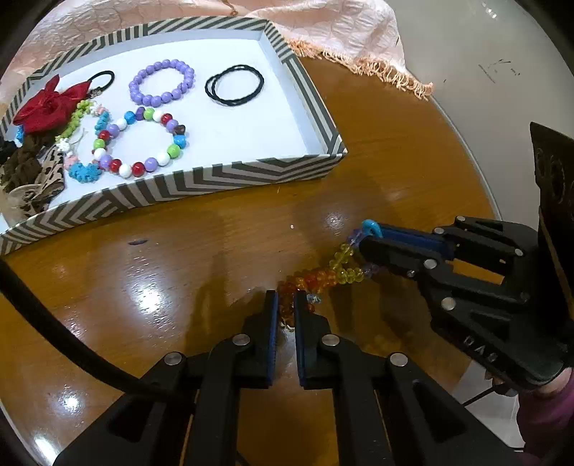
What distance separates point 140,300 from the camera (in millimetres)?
105

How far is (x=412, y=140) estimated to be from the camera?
0.241 m

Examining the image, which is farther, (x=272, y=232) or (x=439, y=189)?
(x=439, y=189)

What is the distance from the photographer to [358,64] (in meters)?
0.256

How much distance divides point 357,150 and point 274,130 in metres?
0.084

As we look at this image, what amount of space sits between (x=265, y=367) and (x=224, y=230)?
8.8 cm

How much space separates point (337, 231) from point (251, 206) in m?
0.064

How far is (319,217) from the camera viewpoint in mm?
158

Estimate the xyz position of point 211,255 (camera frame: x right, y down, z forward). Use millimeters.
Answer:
(-45, 9, 126)

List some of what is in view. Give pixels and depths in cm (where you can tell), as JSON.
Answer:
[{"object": "light grey floor", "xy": [484, 72]}, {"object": "round wooden table", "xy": [377, 151], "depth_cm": 20.4}]

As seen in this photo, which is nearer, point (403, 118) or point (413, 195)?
point (413, 195)

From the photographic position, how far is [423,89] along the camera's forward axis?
306 mm

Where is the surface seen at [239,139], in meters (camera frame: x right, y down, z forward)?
(-0.036, -0.076, 0.150)

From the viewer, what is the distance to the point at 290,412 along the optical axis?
0.374 feet

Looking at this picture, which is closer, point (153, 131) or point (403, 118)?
point (153, 131)

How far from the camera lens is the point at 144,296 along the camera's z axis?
0.348ft

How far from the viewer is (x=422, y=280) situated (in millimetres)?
101
